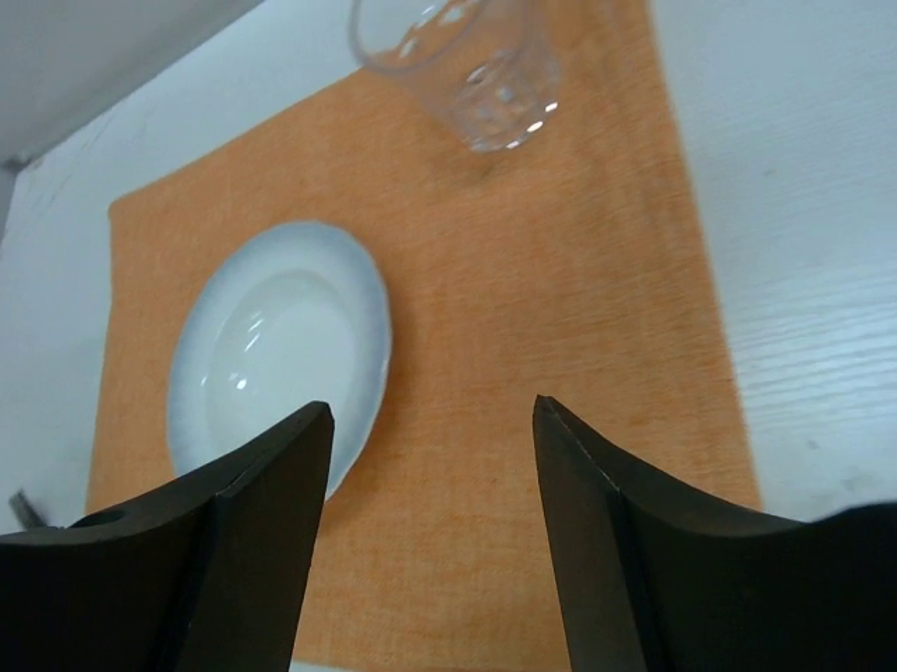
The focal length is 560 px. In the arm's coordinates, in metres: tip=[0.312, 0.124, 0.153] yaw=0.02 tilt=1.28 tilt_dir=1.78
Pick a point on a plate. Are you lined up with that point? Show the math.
Plate: pixel (288, 329)
Where the gripper would land if it went straight down: (583, 462)
Offset right in the picture ~ -0.178 m
Offset up in the picture ~ 0.095 m
Picture right, in the arm's axes = (cos(yaw), sin(yaw)) = (cos(0.02), sin(0.02)) = (1.000, 0.020)
Picture up, in the arm's axes = (-sin(yaw), cos(yaw)) = (-0.020, 1.000)
Move = offset right * picture right + offset up * picture up = -0.178 * (1.000, 0.020) + 0.095 * (-0.020, 1.000) = (-0.180, 0.091) m
Goal = tip + move = (0.312, 0.124) + (-0.180, 0.091) = (0.132, 0.215) m
Length of the move = sqrt((-0.180)**2 + 0.091**2) = 0.202 m
Lined up (within 0.02 m)? 0.202 >= 0.02, so no
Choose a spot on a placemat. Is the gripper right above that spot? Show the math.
Placemat: pixel (543, 265)
Where the gripper would land if it went straight down: (583, 462)
Offset right in the picture ~ -0.010 m
Offset up in the picture ~ 0.098 m
Picture right, in the arm's axes = (cos(yaw), sin(yaw)) = (cos(0.02), sin(0.02)) = (1.000, 0.020)
Picture up, in the arm's axes = (-sin(yaw), cos(yaw)) = (-0.020, 1.000)
Move = offset right * picture right + offset up * picture up = -0.010 * (1.000, 0.020) + 0.098 * (-0.020, 1.000) = (-0.012, 0.098) m
Goal = tip + move = (0.312, 0.124) + (-0.012, 0.098) = (0.300, 0.222) m
Length of the move = sqrt((-0.012)**2 + 0.098**2) = 0.099 m
Lined up (within 0.02 m)? 0.099 >= 0.02, so no
